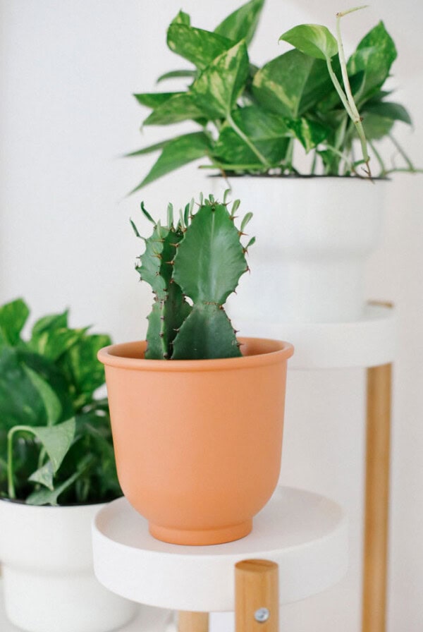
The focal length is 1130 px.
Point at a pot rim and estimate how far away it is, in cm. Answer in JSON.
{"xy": [194, 365], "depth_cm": 87.0}
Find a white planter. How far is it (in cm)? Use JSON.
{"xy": [305, 245], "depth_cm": 107.8}
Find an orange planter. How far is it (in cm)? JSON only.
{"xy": [198, 437], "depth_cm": 88.6}
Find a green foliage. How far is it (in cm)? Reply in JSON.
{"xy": [194, 278], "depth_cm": 90.1}
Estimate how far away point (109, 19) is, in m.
1.480
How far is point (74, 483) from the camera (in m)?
1.201
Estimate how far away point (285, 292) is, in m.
1.101
